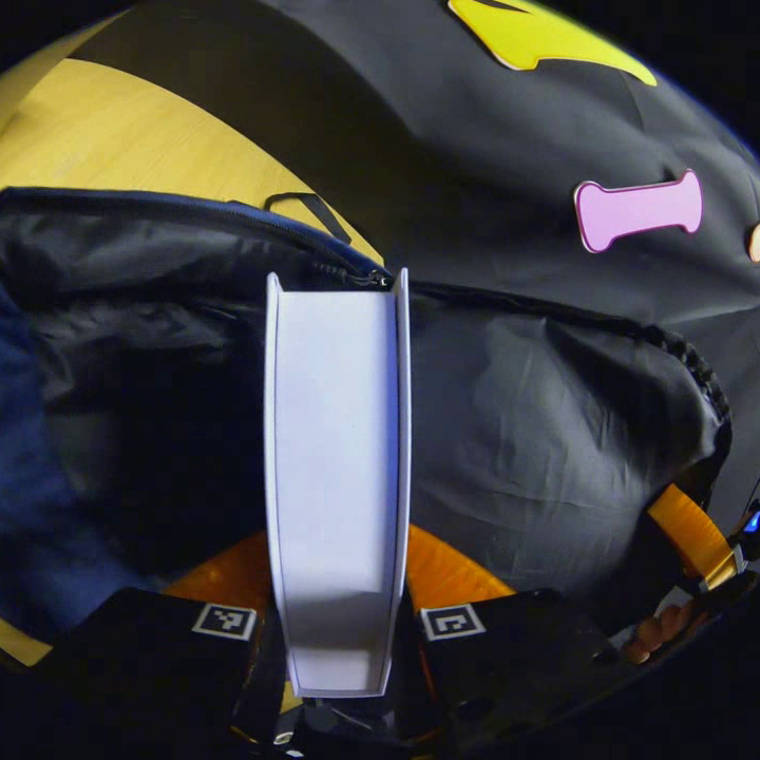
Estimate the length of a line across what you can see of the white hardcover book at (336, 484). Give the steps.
Actual size: about 4.2 cm
Opposite edges: (265, 484), (410, 484)
Size in the image = 410 - 265 = 145 px
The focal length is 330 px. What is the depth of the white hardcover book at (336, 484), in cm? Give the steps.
Distance = focal length * actual size / size in the image = 330 * 4.2 / 145 = 9.6 cm
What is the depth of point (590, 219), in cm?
33.6
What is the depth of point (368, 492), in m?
0.091
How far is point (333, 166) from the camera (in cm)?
36.7
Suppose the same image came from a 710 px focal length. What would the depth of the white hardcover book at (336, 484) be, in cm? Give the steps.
Distance = focal length * actual size / size in the image = 710 * 4.2 / 145 = 20.6 cm
